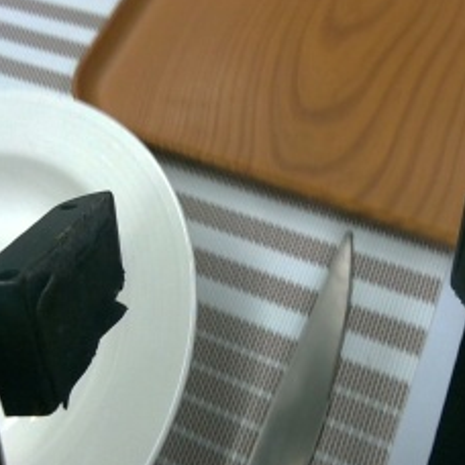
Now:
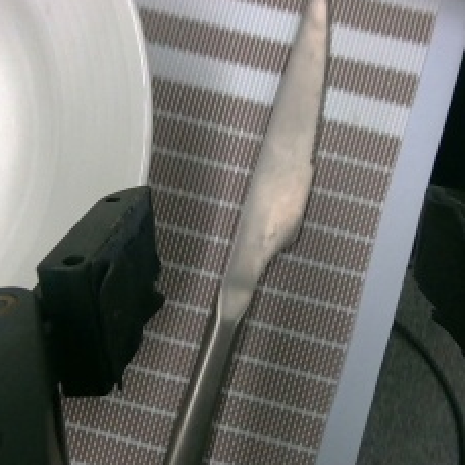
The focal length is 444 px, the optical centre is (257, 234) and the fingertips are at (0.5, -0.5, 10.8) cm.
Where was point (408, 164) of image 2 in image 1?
[417, 411]
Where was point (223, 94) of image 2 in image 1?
[258, 326]
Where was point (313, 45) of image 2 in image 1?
[336, 296]
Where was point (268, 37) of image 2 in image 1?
[300, 284]
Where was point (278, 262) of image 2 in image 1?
out of view
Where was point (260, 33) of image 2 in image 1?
[293, 280]
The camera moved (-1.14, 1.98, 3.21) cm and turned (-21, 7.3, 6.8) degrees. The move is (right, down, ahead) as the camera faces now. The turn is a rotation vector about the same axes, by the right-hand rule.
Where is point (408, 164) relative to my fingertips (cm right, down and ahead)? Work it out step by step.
In image 1: (417, 411)
Lens distortion: small
With the camera's turn undone = (417, 411) rotated by (21, -7.3, -6.8) degrees = (356, 222)
Parallax in y = 222 - 164 = 58 px
Pixels from centre = 222 - 234 = -12 px
Depth = (focal length · move down - pixels from centre · move ahead) / parallax = (444 · 1.98 - (-12) · 3.21) / 58 = (879.12 - (-38.52)) / 58 = 917.64 / 58 = 15.8 cm
Right of the camera = (x - centre x) · depth / focal length = (408 - 257) · 15.8 / 444 = 5.4 cm
Down from the camera = (y - centre y) · depth / focal length = (164 - 234) · 15.8 / 444 = -2.5 cm
From the fingertips = (right, down, depth) - fingertips = (5.4, -2.5, 15.8) - (0.5, -0.5, 10.8) = (4.9, -2.0, 5.0) cm
Would the fingertips close on that exact spot? no
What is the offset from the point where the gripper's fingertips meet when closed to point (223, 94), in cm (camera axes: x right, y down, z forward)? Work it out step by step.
In image 1: (258, 326)
Lens distortion: small
With the camera's turn undone = (258, 326) rotated by (21, -7.3, -6.8) degrees = (202, 164)
Parallax in y = 164 - 94 = 70 px
Pixels from centre = 164 - 234 = -70 px
Depth = (focal length · move down - pixels from centre · move ahead) / parallax = (444 · 1.98 - (-70) · 3.21) / 70 = (879.12 - (-224.7)) / 70 = 1103.82 / 70 = 15.8 cm
Right of the camera = (x - centre x) · depth / focal length = (223 - 257) · 15.8 / 444 = -1.2 cm
Down from the camera = (y - centre y) · depth / focal length = (94 - 234) · 15.8 / 444 = -5.0 cm
From the fingertips = (right, down, depth) - fingertips = (-1.2, -5.0, 15.8) - (0.5, -0.5, 10.8) = (-1.7, -4.5, 5.0) cm
Would the fingertips close on that exact spot? no
